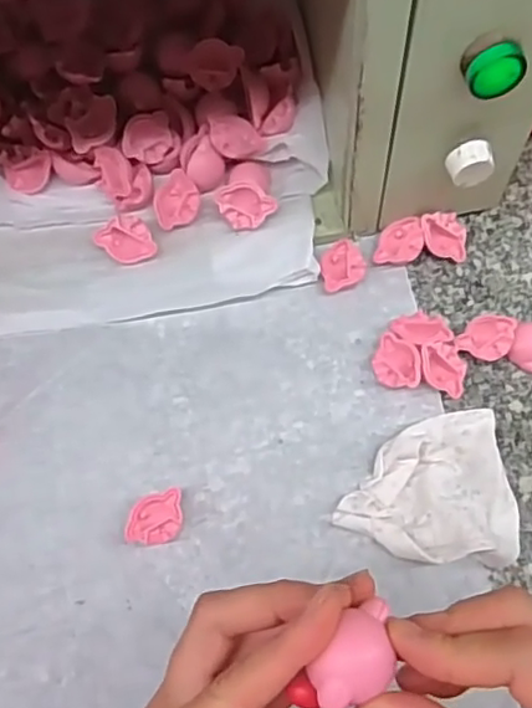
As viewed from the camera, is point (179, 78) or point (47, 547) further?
point (179, 78)

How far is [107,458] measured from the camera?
0.422 metres

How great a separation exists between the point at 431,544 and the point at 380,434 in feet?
0.244

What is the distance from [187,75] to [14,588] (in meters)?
0.332

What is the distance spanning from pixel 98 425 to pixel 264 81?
0.237 m

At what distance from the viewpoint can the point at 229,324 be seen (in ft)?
1.496

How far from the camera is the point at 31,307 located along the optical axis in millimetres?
455

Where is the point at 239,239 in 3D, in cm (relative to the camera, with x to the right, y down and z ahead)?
(-1.7, -7.2, 46.7)

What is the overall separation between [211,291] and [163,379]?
2.56 inches

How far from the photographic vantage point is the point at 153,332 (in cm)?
45.7

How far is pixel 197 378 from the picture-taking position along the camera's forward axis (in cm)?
44.2

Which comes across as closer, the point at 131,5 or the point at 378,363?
the point at 378,363

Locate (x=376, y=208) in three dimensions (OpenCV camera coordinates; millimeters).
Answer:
(69, -89, 450)

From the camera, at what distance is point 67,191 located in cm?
48.1

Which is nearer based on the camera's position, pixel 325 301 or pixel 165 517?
pixel 165 517

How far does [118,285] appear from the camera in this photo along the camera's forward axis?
1.504ft

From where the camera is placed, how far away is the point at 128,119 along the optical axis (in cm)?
46.4

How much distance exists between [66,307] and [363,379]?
0.193 metres

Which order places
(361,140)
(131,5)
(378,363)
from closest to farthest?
1. (361,140)
2. (378,363)
3. (131,5)

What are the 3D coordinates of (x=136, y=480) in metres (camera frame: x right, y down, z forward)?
(-0.077, 0.077, 0.417)

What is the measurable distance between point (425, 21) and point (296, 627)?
270 mm

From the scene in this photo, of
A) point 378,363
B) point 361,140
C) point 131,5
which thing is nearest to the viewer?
point 361,140

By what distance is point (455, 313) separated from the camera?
0.456 m
